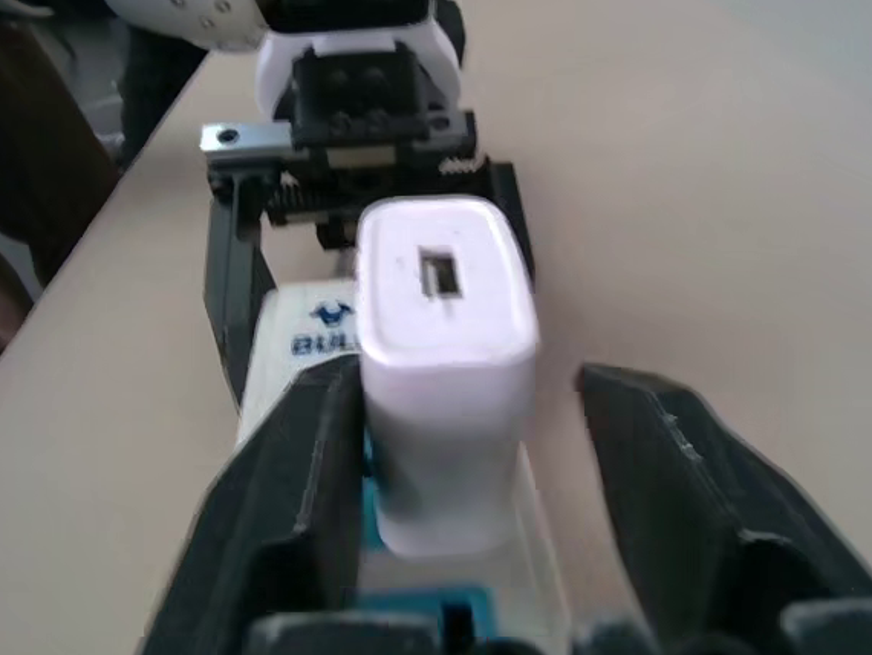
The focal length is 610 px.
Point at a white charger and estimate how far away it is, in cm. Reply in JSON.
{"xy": [447, 366], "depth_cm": 7.7}
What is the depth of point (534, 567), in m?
0.097
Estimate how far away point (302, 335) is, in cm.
14.7
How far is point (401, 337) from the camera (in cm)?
8.0
